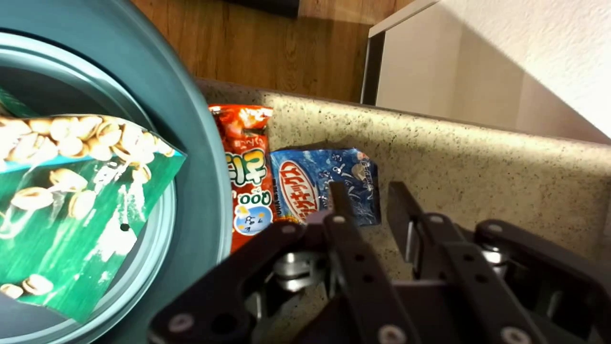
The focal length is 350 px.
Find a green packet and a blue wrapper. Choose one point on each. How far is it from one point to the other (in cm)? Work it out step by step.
Green packet: at (89, 167), depth ≈ 22.0 cm
Blue wrapper: at (304, 168), depth ≈ 33.1 cm
Difference in the image plane ≈ 13.3 cm
Depth difference = 33.1 - 22.0 = 11.1 cm
Distance = sqrt(difference in the image plane^2 + depth difference^2) = sqrt(13.3^2 + 11.1^2) = 17.3 cm
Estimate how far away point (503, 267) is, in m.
0.117
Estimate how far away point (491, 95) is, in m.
0.737
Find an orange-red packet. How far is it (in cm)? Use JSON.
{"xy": [242, 120], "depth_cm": 28.6}
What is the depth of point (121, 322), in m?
0.253
